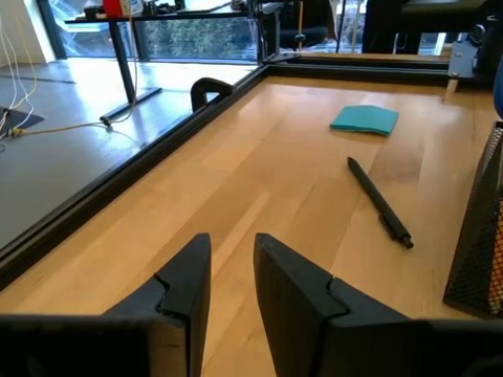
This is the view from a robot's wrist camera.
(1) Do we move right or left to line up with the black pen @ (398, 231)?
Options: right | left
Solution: right
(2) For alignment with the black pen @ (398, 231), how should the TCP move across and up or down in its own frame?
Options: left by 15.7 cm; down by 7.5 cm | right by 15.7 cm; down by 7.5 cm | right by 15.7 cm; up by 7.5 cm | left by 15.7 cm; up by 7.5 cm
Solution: right by 15.7 cm; down by 7.5 cm
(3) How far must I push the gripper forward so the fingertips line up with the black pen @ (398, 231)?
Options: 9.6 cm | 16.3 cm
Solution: 16.3 cm
